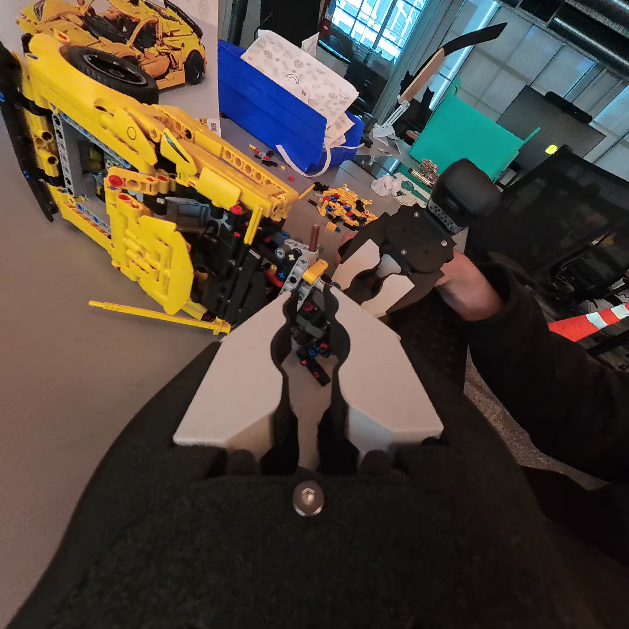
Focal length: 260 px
[request] Find the difference in distance from the camera, the yellow car at (136, 37) versus the long yellow strip at (153, 314). Give it in centimetres. Number only.
[reply] 13
[request] Tell me the distance from the camera to the dark sleeve at (524, 367). Give it in centimetres. Number only.
[reply] 34
[request] For this image, is the camera closer to the green board at (463, 136) or not, when compared with the spot at (250, 130)? Answer yes or no.
[reply] no
[request] camera to the blue plastic bin at (272, 112) distance pls
Give it in centimetres. Number only.
[reply] 50
[request] Of the white printed paper bag at (299, 71) and the spot at (624, 484), which lies nearer to the camera?
[reply] spot at (624, 484)
[request] How far off is the spot at (577, 589) from whoever took this picture in centimetres? Number only.
[reply] 28
[request] camera to the spot at (627, 156) longer than camera to the spot at (222, 8)? Answer yes or no.
[reply] yes
[request] Does the spot at (484, 237) appear closer to the camera than the spot at (16, 512) in this picture? Answer yes or no.
[reply] no
